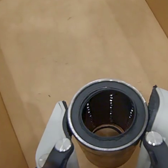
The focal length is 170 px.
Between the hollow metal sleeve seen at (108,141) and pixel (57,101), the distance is 107 millimeters.
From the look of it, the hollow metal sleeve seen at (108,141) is 96 millimeters from the camera.
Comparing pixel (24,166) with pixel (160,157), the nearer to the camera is pixel (160,157).
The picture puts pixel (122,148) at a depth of 93 millimeters.
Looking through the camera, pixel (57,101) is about 194 millimeters away.
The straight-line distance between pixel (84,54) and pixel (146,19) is 85 millimeters.
